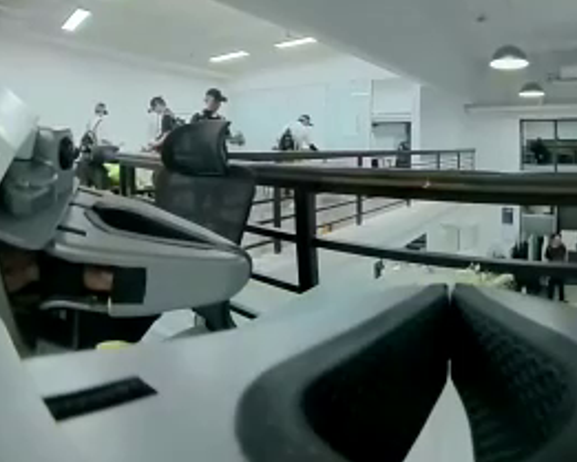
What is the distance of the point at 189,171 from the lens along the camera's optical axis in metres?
1.212

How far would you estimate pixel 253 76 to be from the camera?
24.020 feet

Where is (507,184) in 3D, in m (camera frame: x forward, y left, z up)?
(0.631, -0.471, 0.082)

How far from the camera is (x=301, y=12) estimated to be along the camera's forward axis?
288.2cm

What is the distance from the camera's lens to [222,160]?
1113 mm

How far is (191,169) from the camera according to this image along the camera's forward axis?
3.934 feet

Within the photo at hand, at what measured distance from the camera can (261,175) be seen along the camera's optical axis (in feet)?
3.822

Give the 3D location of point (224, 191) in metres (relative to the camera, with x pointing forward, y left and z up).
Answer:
(1.121, 0.199, 0.117)

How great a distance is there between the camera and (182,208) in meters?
1.220

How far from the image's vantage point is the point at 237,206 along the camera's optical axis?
1082mm

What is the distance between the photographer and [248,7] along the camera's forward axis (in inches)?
103.72

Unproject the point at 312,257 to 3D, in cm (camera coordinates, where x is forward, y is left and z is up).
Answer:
(114.8, -7.6, -8.5)
